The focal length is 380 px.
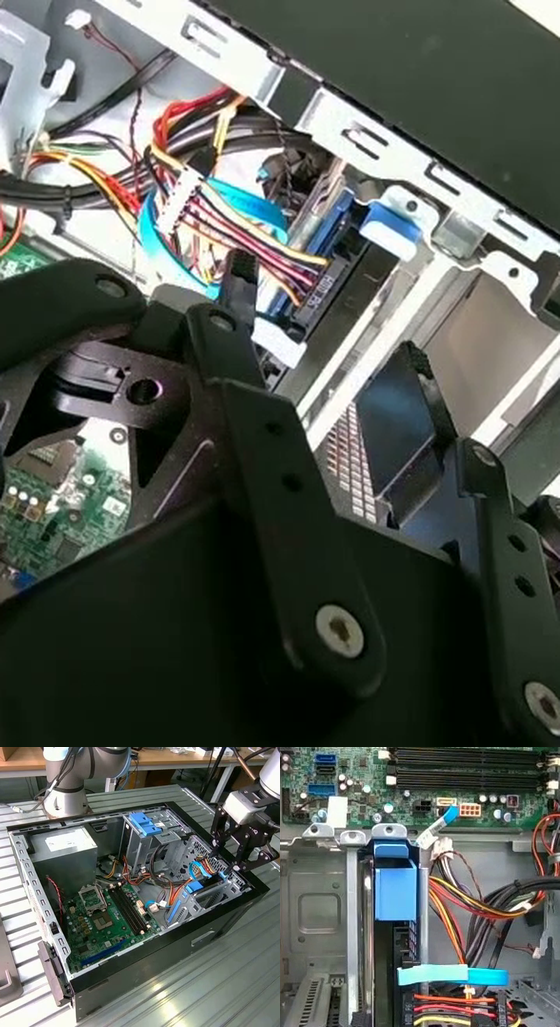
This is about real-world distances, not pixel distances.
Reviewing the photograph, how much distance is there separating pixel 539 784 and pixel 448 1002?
0.23 m

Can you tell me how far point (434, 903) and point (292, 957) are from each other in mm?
143

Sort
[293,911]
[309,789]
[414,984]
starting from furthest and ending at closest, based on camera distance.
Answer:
[293,911], [309,789], [414,984]

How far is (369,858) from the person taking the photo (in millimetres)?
193

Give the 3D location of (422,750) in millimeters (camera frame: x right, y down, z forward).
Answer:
(2, -117, 321)

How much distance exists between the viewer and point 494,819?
34.2 centimetres

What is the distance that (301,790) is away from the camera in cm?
31.0

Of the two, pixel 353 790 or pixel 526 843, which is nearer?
pixel 353 790

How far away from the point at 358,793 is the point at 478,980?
19.7 cm

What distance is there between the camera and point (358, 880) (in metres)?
0.19

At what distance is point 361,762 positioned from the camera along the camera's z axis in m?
0.32

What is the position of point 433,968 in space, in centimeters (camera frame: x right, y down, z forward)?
(0.7, 4.0, 18.9)

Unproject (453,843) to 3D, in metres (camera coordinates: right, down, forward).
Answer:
(0.031, -0.040, 0.349)

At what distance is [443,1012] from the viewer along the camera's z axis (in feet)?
0.65

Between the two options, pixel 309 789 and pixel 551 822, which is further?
pixel 551 822

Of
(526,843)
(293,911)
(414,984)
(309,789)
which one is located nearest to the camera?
(414,984)

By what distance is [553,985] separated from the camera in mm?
365

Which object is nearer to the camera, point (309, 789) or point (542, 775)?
point (309, 789)

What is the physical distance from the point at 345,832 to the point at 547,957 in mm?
269

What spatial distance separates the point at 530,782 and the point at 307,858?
21.0cm

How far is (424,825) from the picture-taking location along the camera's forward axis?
1.094 feet

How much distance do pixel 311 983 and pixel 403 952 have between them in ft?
0.50

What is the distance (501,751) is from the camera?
33.3cm
